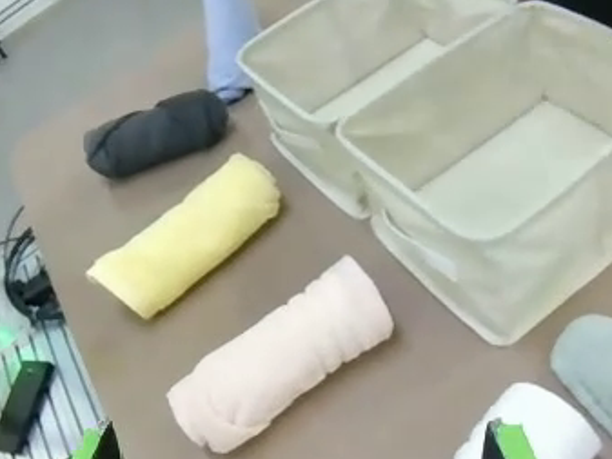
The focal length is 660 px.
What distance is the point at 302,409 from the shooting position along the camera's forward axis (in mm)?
597

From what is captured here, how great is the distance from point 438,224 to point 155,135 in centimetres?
49.2

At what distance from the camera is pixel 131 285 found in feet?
2.257

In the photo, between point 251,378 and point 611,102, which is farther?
point 611,102

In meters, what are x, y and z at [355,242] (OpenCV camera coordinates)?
(0.053, 0.013, 0.706)

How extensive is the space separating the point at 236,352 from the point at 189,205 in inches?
8.67

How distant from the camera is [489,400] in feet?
1.774

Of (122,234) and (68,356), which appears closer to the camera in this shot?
(122,234)

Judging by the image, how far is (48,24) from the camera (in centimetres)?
386.3

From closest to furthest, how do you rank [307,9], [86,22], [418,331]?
[418,331], [307,9], [86,22]

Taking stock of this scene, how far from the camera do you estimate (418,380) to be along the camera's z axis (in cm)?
57.6

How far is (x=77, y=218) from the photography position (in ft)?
2.983

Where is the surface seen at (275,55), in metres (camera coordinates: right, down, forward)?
(-0.037, -0.216, 0.796)

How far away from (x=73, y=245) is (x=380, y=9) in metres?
0.524

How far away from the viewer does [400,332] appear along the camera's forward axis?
2.019 ft

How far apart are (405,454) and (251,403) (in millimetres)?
140

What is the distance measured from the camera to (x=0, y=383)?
0.956 meters

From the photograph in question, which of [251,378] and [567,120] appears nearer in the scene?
[251,378]

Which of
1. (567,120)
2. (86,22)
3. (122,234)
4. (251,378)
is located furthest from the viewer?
(86,22)

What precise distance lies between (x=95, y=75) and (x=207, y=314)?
2721 millimetres

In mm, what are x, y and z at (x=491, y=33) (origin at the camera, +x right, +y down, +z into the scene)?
(194, -206, 652)

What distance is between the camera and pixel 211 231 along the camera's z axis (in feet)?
2.342

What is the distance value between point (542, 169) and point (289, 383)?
35.5 centimetres
